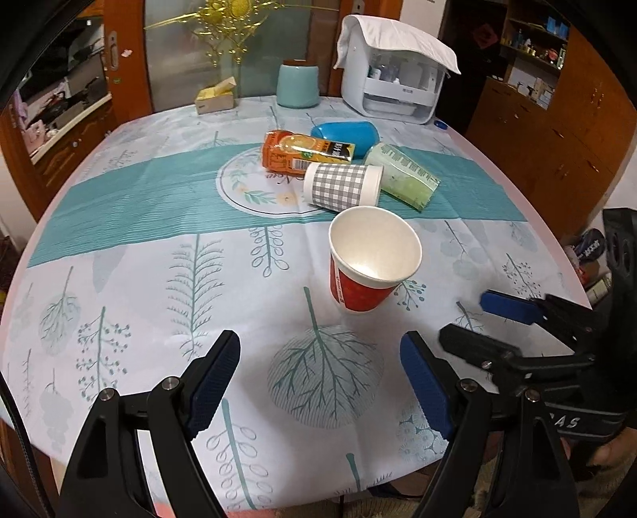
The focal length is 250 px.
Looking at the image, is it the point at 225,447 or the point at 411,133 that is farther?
the point at 411,133

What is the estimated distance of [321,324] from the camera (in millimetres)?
211

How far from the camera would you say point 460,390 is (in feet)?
0.222

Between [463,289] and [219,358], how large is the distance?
0.871 ft

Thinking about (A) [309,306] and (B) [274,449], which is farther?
(A) [309,306]

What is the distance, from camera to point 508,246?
0.312 metres

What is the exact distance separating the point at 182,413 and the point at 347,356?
15.3 cm

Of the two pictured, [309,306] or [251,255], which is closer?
[309,306]

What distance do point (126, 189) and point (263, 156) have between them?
0.245m

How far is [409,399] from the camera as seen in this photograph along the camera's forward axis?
177mm

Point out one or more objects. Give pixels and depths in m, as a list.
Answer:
- orange juice carton (305, 153): 0.293 m
- white appliance (394, 76): 0.458 m
- small cardboard box (214, 98): 0.474 m
- red paper cup (369, 265): 0.174 m
- green packet (401, 175): 0.292 m
- blue case (345, 136): 0.341 m

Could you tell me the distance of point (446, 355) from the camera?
0.201 m

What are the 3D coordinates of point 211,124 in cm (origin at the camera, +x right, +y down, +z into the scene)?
(-24.2, -33.5, 45.1)

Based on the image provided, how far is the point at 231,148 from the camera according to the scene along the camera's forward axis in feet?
1.244

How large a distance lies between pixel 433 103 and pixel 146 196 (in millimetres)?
722

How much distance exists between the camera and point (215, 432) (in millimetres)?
146

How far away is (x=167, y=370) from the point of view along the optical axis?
0.167 metres

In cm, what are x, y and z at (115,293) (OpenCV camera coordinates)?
(-21.8, 2.5, 19.9)
